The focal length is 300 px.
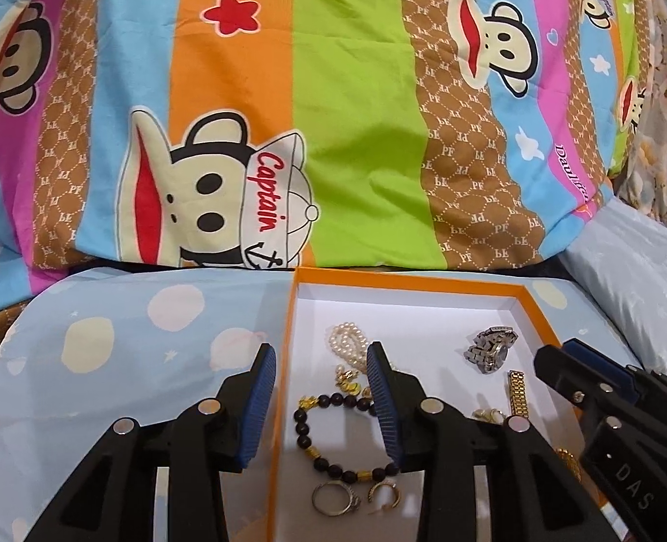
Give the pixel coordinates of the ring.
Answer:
[333,497]

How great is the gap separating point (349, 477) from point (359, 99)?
0.33 m

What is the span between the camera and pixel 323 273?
22.1 centimetres

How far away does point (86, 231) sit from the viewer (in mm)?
237

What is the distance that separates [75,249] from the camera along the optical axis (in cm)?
23.3

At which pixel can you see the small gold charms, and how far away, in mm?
(348,376), 179 mm

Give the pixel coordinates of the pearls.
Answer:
[347, 340]

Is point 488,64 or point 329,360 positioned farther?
point 488,64

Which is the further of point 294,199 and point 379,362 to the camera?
point 294,199

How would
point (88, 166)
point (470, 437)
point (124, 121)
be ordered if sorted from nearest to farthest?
point (470, 437), point (124, 121), point (88, 166)

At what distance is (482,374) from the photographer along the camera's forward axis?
19.1 centimetres

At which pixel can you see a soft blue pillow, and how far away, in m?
(125, 345), 0.170 m

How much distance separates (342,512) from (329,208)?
27.7cm

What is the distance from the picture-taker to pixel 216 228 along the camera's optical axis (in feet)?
0.86

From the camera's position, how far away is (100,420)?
123 millimetres

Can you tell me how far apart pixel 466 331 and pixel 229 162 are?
263 millimetres

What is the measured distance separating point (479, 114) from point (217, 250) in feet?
1.20

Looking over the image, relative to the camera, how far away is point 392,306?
235mm

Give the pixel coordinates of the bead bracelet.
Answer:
(314, 442)

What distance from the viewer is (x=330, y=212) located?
31.8 cm

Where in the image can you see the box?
[530, 291]

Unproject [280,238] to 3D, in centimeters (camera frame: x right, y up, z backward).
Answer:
(-5.2, 3.3, -29.0)

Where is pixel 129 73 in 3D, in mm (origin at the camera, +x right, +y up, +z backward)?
(-198, 197, -193)
